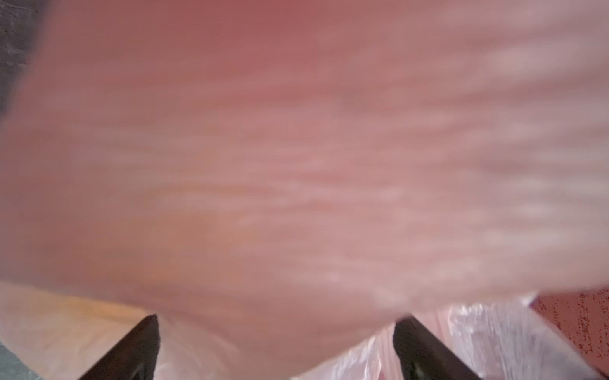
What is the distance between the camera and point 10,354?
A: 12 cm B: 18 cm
B
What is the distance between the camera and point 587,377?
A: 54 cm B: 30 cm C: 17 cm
C
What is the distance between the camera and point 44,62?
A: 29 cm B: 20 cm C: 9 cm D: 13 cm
B
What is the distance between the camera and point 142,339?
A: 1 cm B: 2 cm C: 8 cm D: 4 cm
C
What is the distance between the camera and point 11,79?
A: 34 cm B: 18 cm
B
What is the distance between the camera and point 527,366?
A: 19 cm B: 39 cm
A
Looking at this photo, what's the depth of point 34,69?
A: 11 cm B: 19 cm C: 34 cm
B
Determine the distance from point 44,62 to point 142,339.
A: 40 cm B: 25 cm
B
